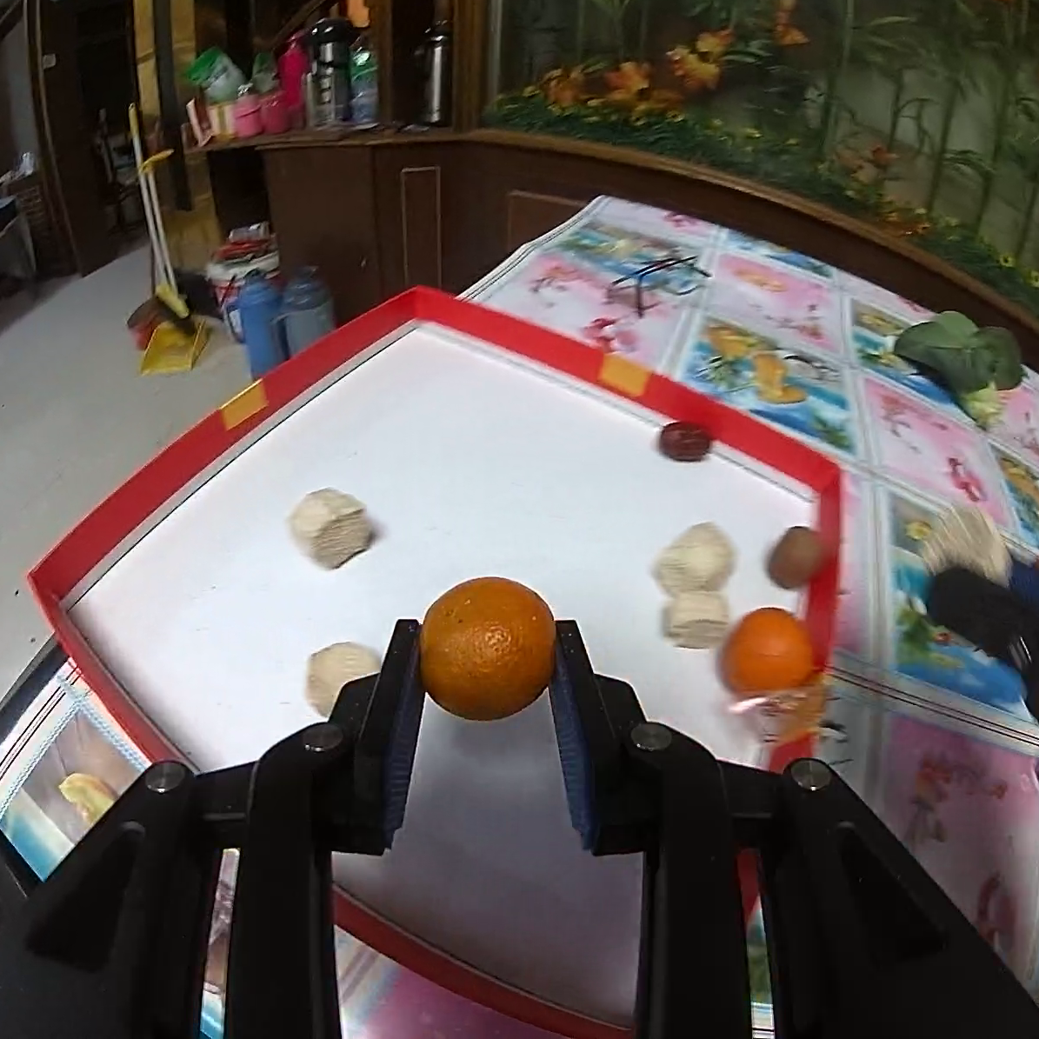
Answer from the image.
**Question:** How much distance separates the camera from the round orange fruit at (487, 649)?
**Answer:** Approximately 0.103 m.

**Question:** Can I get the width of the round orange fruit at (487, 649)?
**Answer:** Approximately 0.028 m.

